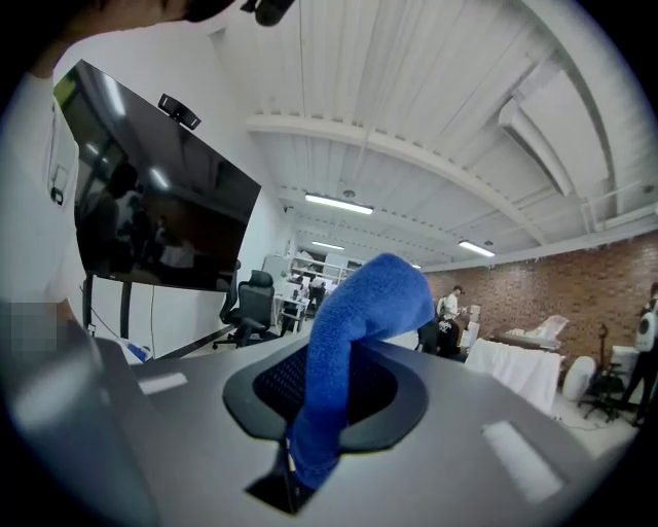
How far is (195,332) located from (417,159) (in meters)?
3.270

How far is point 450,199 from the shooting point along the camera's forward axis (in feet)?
6.805

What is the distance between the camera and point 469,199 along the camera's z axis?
74.19 inches

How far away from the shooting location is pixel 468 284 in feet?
11.533

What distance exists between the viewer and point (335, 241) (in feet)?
15.198

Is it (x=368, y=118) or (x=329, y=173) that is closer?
(x=368, y=118)

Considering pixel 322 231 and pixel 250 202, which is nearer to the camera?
pixel 250 202

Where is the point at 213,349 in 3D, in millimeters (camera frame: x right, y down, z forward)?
(-1522, 1166, 1569)

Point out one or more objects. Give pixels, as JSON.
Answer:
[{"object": "large dark screen", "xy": [154, 222]}, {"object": "white ribbed ceiling", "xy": [433, 93]}]

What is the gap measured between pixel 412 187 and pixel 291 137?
1.929m

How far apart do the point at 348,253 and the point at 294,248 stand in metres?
1.603

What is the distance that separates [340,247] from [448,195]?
10.068 feet

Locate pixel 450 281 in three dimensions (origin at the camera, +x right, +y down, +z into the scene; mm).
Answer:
(3771, 686, 4147)

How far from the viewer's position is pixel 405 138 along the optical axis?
4.557 ft

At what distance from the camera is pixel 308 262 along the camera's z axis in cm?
460.4

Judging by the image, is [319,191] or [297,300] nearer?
[297,300]

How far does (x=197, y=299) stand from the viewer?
142.7 centimetres

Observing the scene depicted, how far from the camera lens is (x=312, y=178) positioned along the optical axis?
259.2 centimetres
